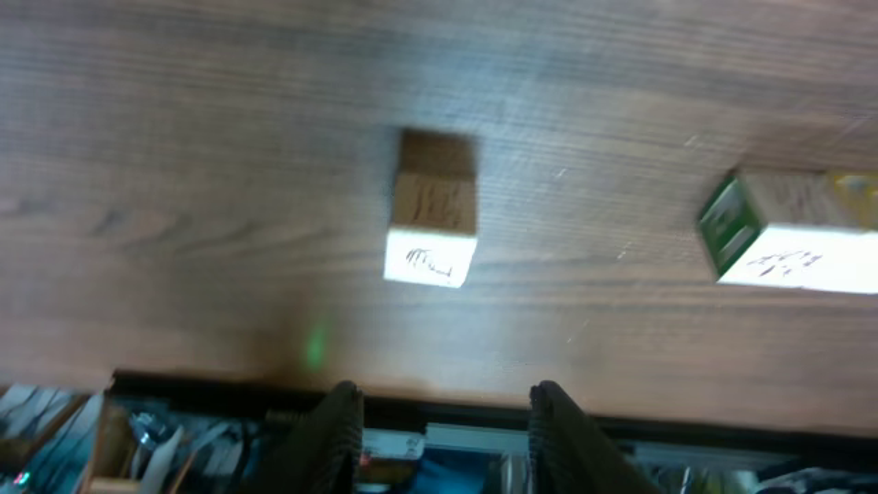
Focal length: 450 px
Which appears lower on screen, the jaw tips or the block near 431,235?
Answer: the jaw tips
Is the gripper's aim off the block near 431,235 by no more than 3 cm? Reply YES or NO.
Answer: YES
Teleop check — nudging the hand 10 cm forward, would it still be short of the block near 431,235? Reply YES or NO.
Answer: NO
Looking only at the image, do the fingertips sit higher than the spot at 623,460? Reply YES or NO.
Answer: YES
